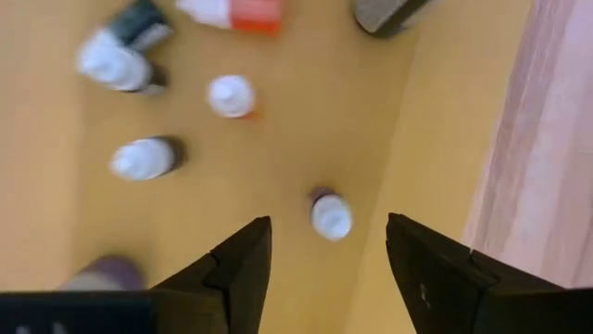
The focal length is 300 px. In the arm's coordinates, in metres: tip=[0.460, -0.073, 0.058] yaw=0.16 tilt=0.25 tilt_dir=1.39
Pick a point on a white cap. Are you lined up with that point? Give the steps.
White cap: pixel (331, 215)
Going straight down, the gripper lands at: (312, 199)
Error right in the picture ≈ 0.007 m
Error up in the picture ≈ -0.004 m
Picture right, in the arm's axes = (cos(yaw), sin(yaw)) = (cos(0.16), sin(0.16)) = (0.987, 0.159)
Picture up, in the arm's axes = (-sin(yaw), cos(yaw)) = (-0.159, 0.987)
Move = error right × picture right + error up × picture up = 0.007 × (0.987, 0.159) + (-0.004) × (-0.159, 0.987) = (0.008, -0.003) m
New position = tip + move = (0.460, -0.073) + (0.008, -0.003) = (0.468, -0.076) m
Length of the move = √(0.008² + (-0.003)²) = 0.009 m
Lined up (within 0.02 m)? 0.009 < 0.02, so yes
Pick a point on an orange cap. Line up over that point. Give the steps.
Orange cap: pixel (232, 14)
Going straight down, the gripper lands at: (312, 199)
Error right in the picture ≈ -0.037 m
Error up in the picture ≈ 0.087 m
Picture right, in the arm's axes = (cos(yaw), sin(yaw)) = (cos(0.16), sin(0.16)) = (0.987, 0.159)
Picture up, in the arm's axes = (-sin(yaw), cos(yaw)) = (-0.159, 0.987)
Move = error right × picture right + error up × picture up = -0.037 × (0.987, 0.159) + 0.087 × (-0.159, 0.987) = (-0.050, 0.080) m
New position = tip + move = (0.460, -0.073) + (-0.050, 0.080) = (0.410, 0.007) m
Length of the move = √((-0.050)² + 0.080²) = 0.094 m
Lined up before moving (within 0.02 m)? 0.094 ≥ 0.02, so no
